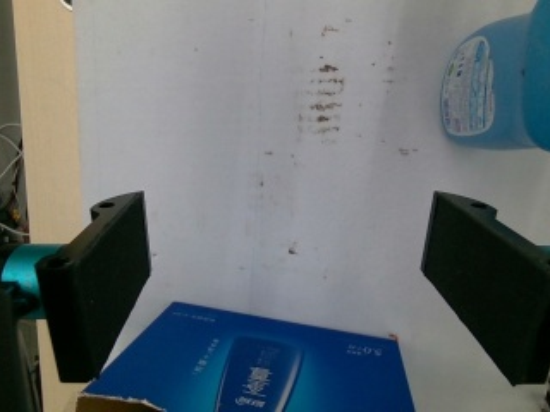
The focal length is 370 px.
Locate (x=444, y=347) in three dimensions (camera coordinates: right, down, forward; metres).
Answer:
(0.169, 0.142, 0.381)

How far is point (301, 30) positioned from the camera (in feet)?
1.123

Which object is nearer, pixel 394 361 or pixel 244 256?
pixel 394 361

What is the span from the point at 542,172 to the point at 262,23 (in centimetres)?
28.2

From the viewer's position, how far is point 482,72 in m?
0.245

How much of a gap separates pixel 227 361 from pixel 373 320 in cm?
15.7

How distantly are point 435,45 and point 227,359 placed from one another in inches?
12.92

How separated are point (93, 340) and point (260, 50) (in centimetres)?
33.0

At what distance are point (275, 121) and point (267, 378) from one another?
0.231m

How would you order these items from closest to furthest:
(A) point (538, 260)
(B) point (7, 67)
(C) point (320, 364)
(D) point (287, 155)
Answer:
1. (A) point (538, 260)
2. (C) point (320, 364)
3. (D) point (287, 155)
4. (B) point (7, 67)

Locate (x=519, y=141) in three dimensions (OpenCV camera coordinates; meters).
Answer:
(0.135, -0.036, 0.212)

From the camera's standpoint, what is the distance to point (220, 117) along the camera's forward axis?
0.370m

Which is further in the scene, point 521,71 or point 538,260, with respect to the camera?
point 521,71

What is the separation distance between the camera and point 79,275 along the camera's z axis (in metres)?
0.068

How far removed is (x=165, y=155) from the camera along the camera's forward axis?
0.387 metres

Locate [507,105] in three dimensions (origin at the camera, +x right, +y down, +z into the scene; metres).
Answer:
(0.125, -0.054, 0.206)

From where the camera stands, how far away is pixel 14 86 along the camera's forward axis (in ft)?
3.764

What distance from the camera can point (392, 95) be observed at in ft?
1.119

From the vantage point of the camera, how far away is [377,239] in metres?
0.369

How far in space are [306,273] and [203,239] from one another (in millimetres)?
115

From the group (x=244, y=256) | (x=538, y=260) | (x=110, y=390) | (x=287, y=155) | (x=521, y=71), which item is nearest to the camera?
(x=538, y=260)

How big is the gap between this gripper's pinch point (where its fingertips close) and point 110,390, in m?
0.245

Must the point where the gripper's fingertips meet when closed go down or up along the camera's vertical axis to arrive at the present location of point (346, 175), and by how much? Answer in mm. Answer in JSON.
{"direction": "up", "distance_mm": 36}

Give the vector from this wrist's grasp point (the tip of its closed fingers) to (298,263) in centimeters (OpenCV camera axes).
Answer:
(2.0, 5.2, 27.4)

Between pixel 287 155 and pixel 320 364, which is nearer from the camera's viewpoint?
pixel 320 364

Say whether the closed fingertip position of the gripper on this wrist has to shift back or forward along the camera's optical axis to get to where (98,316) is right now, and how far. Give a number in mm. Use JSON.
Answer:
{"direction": "back", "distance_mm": 39}

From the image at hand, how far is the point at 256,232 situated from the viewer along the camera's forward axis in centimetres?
38.8
